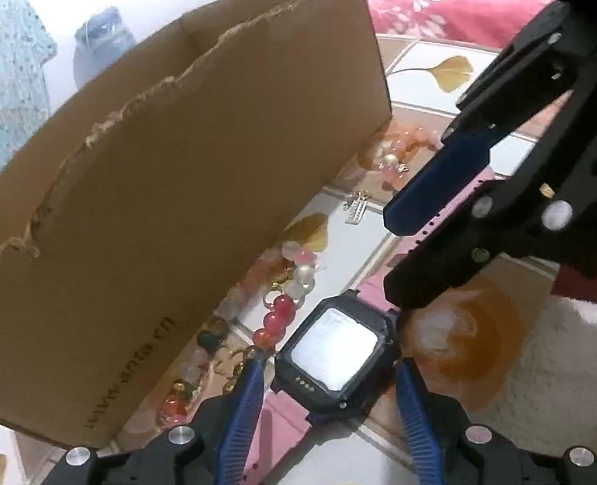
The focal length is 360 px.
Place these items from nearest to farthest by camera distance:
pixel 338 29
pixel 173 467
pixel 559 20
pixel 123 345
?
pixel 173 467 → pixel 559 20 → pixel 123 345 → pixel 338 29

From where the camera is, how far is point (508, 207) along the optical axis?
7.6cm

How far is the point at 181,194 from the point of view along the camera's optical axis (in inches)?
6.00

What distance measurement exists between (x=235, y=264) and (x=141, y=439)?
0.362 feet

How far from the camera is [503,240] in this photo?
0.08 m

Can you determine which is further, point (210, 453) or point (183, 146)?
point (183, 146)

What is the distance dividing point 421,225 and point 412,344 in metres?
0.05

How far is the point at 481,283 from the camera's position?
0.487ft

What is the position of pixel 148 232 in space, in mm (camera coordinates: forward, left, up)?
(147, 65, 6)

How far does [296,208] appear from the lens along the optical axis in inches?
8.44

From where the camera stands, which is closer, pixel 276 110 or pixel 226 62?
pixel 226 62

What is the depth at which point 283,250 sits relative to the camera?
0.20 meters

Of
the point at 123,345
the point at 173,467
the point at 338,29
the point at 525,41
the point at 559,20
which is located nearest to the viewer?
the point at 173,467

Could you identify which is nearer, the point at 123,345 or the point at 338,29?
the point at 123,345

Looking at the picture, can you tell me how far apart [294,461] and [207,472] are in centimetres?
7.3

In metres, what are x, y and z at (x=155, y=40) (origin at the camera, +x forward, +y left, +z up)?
(0.302, 0.146, 0.206)

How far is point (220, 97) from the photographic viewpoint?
5.77 inches

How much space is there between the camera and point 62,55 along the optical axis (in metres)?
1.36

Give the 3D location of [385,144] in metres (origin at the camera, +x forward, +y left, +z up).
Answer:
(0.234, -0.058, 0.068)

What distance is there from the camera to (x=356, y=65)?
0.20 meters

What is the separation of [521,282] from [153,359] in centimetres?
18.7

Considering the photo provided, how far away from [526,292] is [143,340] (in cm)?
18.4

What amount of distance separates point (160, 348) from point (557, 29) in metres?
0.23
